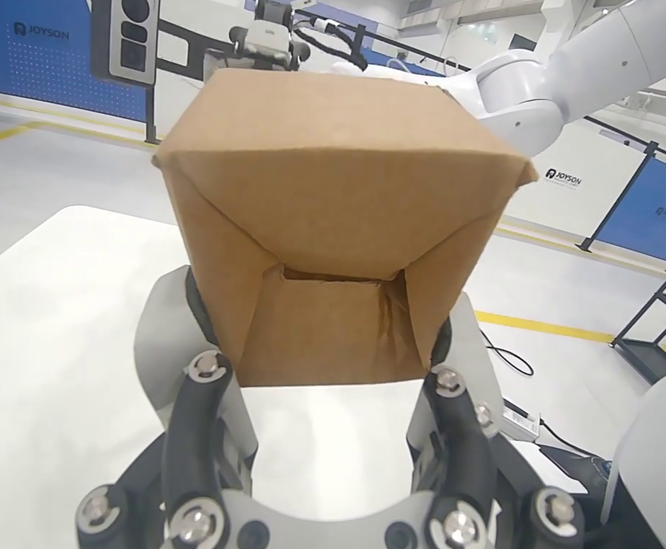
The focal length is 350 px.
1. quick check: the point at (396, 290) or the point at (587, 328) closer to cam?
Pretty sure it's the point at (396, 290).
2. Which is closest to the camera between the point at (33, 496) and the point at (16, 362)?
The point at (33, 496) is in front.
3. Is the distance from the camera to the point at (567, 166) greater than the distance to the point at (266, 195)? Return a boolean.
true
